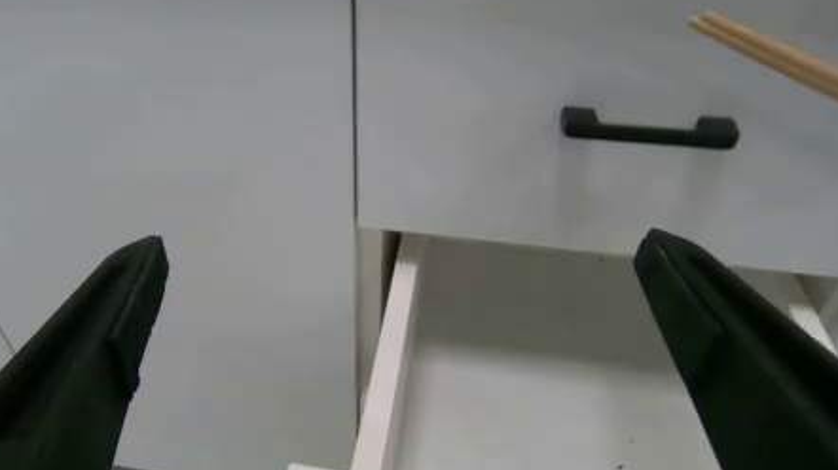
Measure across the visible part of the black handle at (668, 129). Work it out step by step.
Physical span ≈ 10.2 cm
Opposite edges: (559, 122), (737, 134)
Span in pixels = √((737 - 559)² + (134 - 122)²) = 178 px
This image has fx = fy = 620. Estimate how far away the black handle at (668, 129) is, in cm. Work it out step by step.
Distance = focal length · physical span / span in pixels = 620 · 10.2 / 178 = 35.5 cm
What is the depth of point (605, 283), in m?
0.663
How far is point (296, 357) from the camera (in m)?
0.572
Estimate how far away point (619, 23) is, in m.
0.346
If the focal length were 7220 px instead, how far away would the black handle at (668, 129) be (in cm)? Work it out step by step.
Distance = focal length · physical span / span in pixels = 7220 · 10.2 / 178 = 413.7 cm
